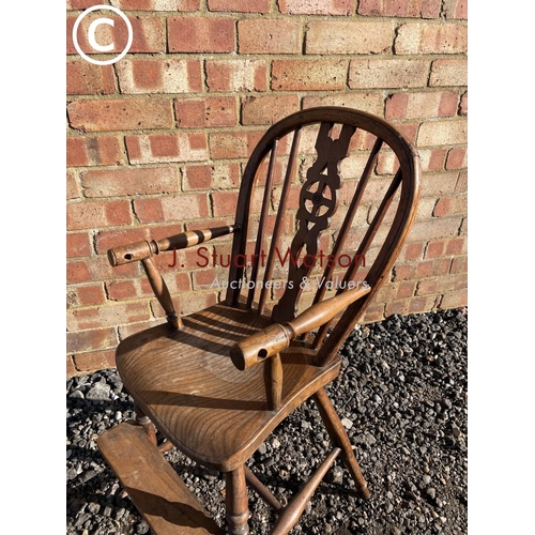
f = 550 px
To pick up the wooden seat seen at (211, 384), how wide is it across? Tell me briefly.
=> Side to side, the width of the wooden seat seen at (211, 384) is about 30.1 cm.
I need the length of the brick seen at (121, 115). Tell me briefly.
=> At its longest, the brick seen at (121, 115) measures roughly 20.6 cm.
